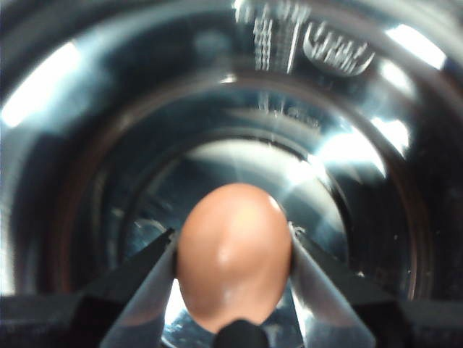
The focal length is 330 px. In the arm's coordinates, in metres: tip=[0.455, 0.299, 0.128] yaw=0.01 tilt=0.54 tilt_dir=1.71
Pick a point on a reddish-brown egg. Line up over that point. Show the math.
Reddish-brown egg: pixel (233, 275)
Spot straight below the gripper: (239, 251)
Error right in the picture ≈ 0.000 m
Error up in the picture ≈ -0.006 m
Picture right, in the arm's axes = (cos(yaw), sin(yaw)) = (cos(0.01), sin(0.01)) = (1.000, 0.010)
Picture up, in the arm's axes = (-sin(yaw), cos(yaw)) = (-0.010, 1.000)
Move = error right × picture right + error up × picture up = 0.000 × (1.000, 0.010) + (-0.006) × (-0.010, 1.000) = (0.000, -0.006) m
New position = tip + move = (0.455, 0.299) + (0.000, -0.006) = (0.455, 0.293) m
Length of the move = √(0.000² + (-0.006)²) = 0.006 m
Lined up already (within 0.02 m)? 0.006 < 0.02, so yes
